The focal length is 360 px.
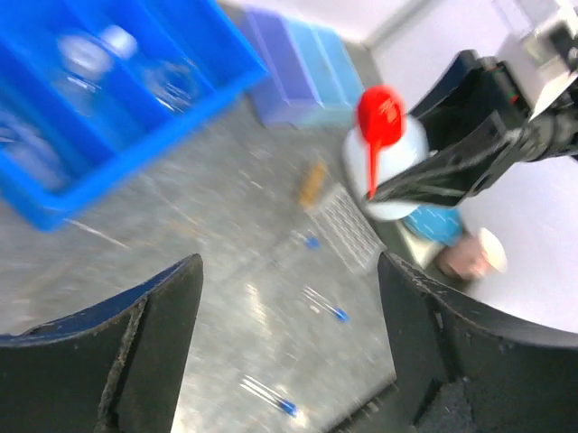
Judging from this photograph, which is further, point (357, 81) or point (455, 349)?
point (357, 81)

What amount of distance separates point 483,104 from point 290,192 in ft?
1.136

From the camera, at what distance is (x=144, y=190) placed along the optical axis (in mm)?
420

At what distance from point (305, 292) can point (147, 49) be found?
0.396 m

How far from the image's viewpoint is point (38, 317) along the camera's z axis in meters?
0.319

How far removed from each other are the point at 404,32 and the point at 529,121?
76.8cm

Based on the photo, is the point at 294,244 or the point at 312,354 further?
the point at 294,244

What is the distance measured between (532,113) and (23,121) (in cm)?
45.1

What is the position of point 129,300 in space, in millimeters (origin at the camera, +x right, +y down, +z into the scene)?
(-44, 22, 95)

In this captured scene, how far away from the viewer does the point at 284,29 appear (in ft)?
1.919

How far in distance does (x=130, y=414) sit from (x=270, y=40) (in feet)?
2.084

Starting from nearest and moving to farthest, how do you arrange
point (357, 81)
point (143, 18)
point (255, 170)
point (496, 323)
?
point (496, 323)
point (143, 18)
point (255, 170)
point (357, 81)

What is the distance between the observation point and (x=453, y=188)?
0.947 ft

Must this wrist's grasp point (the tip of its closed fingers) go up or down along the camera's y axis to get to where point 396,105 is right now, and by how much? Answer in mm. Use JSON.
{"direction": "up", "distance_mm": 94}

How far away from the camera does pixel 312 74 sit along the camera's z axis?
0.654 meters

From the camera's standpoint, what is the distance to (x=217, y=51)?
50.9cm

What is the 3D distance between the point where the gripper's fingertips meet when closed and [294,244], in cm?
39.1

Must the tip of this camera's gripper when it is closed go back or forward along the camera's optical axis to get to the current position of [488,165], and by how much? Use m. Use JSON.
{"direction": "forward", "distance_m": 0.105}

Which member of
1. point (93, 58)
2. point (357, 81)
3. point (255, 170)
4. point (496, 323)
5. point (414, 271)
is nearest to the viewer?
point (496, 323)

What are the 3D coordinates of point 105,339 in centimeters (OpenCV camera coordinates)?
(-3.9, 2.5, 7.3)

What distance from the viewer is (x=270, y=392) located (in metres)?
0.435

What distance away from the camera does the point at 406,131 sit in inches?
10.60

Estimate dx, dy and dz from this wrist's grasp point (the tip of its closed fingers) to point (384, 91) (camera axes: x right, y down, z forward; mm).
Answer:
(61, -102, 82)

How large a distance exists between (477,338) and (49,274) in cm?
37.9

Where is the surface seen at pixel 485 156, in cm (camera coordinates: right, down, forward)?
(13.5, -4.3, 24.8)

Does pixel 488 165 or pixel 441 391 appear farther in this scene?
pixel 488 165

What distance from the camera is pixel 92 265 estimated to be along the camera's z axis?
360 millimetres
